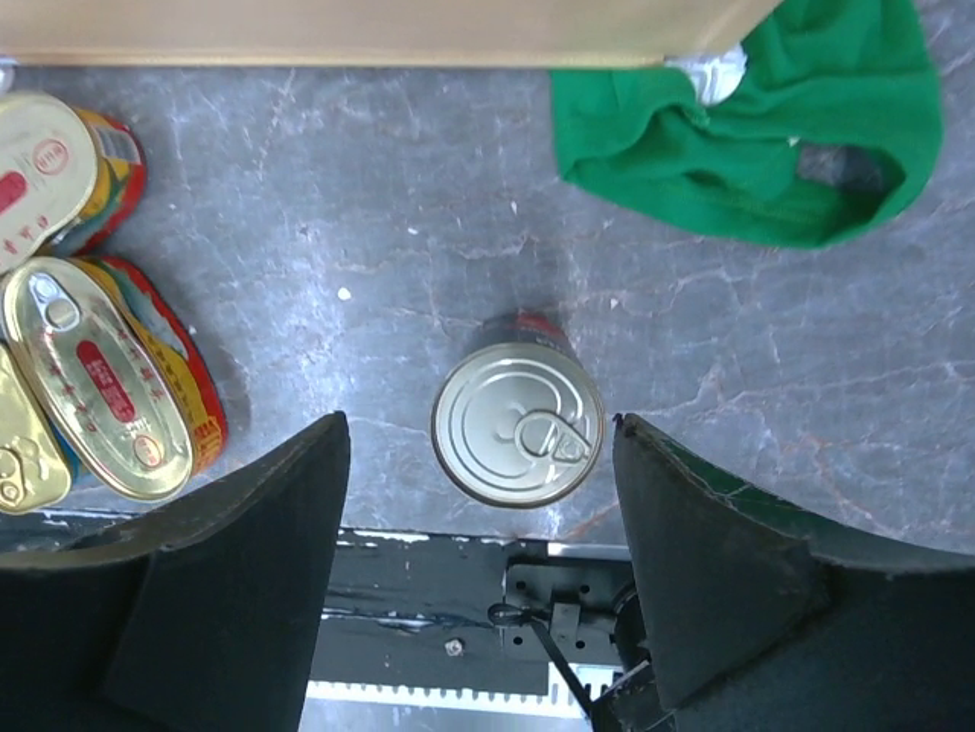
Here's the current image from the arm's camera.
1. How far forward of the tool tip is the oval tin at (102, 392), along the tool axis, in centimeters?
12
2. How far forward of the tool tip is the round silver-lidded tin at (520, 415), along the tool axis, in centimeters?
6
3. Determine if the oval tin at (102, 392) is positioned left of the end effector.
Yes
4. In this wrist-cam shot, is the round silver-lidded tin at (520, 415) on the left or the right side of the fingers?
right
